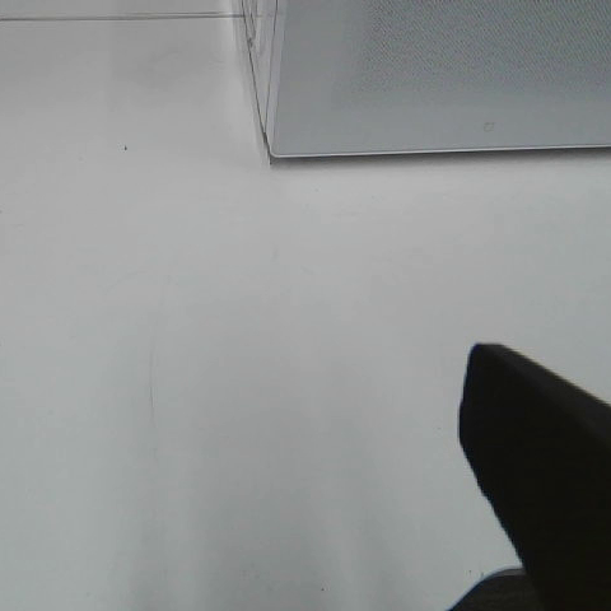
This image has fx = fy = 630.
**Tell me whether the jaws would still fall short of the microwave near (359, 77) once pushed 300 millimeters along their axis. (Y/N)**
Y

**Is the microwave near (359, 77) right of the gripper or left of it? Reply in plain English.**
To bring the tool in line with the microwave near (359, 77), nudge it right.

